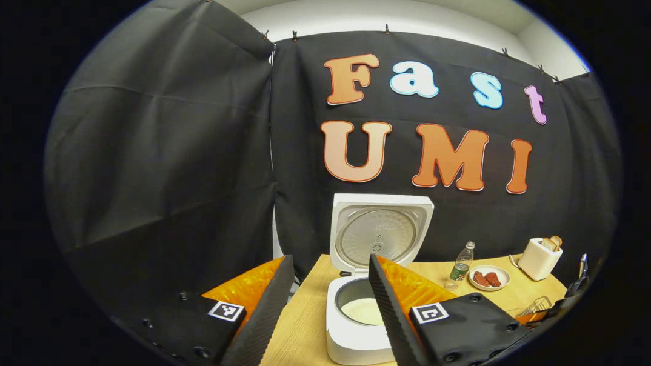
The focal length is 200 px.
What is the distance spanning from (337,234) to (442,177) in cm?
60.2

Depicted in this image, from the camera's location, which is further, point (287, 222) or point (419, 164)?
point (287, 222)

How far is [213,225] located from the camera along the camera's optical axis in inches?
24.52

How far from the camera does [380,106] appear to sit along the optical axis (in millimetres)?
815

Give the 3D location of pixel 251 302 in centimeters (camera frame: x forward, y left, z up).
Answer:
(8.0, 4.0, -7.3)

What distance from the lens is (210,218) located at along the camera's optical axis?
61.2cm

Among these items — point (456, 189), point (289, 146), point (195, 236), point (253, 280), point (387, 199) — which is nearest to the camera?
point (253, 280)

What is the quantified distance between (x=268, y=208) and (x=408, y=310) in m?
0.981

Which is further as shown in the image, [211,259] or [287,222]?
[287,222]

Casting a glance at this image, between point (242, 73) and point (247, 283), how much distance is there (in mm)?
983

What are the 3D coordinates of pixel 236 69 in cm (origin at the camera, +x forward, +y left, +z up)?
(68.7, 42.0, 59.6)

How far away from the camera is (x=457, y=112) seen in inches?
27.38

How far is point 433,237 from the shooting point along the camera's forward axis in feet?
2.576

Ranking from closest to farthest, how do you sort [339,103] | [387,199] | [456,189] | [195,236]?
1. [387,199]
2. [195,236]
3. [456,189]
4. [339,103]

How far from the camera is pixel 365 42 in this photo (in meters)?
0.783

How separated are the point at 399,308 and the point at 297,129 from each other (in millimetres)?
981

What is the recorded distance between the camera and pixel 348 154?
2.922 feet

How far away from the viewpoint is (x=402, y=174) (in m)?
0.816

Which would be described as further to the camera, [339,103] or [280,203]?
[280,203]

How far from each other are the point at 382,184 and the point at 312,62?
838mm

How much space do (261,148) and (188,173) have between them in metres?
0.462

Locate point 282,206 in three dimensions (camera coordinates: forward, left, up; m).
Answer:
(1.026, 0.232, -0.144)

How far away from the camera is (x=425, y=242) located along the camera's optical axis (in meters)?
0.799
